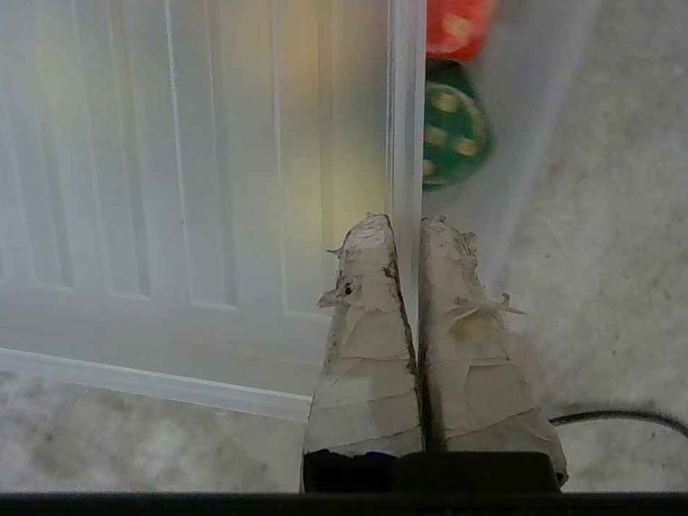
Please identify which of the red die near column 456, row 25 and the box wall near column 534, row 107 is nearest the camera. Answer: The red die is closest.
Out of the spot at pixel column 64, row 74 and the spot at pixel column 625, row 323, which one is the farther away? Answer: The more distant is the spot at pixel column 625, row 323.
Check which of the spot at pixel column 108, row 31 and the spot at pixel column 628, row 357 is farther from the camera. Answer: The spot at pixel column 628, row 357, it's more distant.
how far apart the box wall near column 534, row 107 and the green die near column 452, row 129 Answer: 6.2 centimeters or so.
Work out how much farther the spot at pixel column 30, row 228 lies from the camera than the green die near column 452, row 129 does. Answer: The spot at pixel column 30, row 228 sits 3.8 centimeters further back.
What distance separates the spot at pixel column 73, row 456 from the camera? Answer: Its depth is about 36.9 centimeters.
